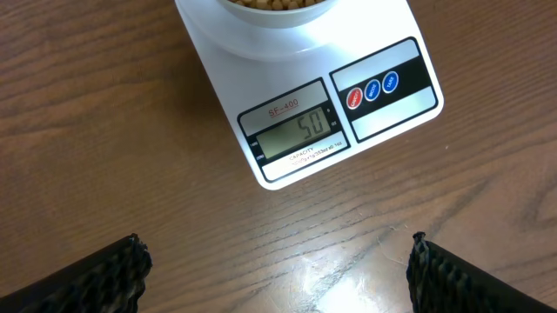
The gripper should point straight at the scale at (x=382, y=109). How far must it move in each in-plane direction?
3.0 in right and 0.5 in up, then it's aligned.
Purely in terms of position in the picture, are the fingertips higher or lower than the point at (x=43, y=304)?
In the picture, the fingertips appear higher than the point at (x=43, y=304).
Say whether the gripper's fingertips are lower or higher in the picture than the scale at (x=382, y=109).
The gripper's fingertips are lower in the picture.
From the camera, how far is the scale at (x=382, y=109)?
That's 8.1 in.
